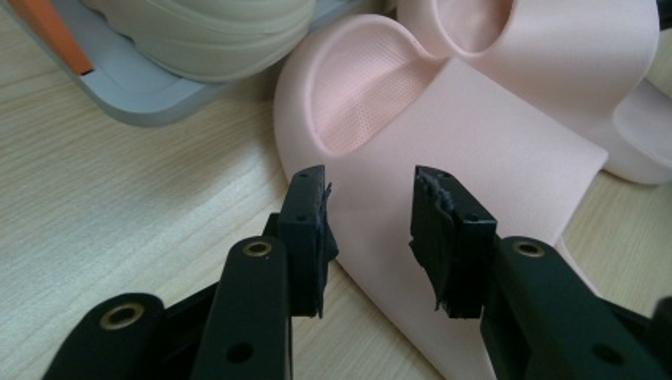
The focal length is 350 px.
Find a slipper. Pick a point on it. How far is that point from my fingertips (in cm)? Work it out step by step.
Where the fingertips would meet: pixel (366, 196), depth ≈ 11.2 cm
Slipper: pixel (346, 84), depth ≈ 16.7 cm
Forward = object depth − fingertip depth = 16.7 − 11.2 = 5.5 cm
Right of the fingertips ≈ -0.5 cm
Down from the fingertips ≈ -5.3 cm
Distance = √(forward² + right² + down²) = √(5.5² + (-0.5)² + (-5.3)²) = 7.7 cm
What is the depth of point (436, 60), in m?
0.176
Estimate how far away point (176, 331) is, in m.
0.066
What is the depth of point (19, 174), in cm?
13.2
